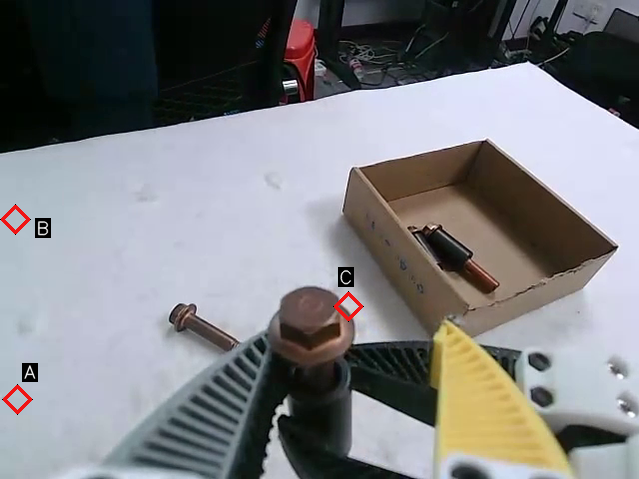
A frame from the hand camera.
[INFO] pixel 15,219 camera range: 363 millimetres.
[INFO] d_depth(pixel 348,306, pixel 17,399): 64 millimetres.
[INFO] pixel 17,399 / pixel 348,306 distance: 212 millimetres.
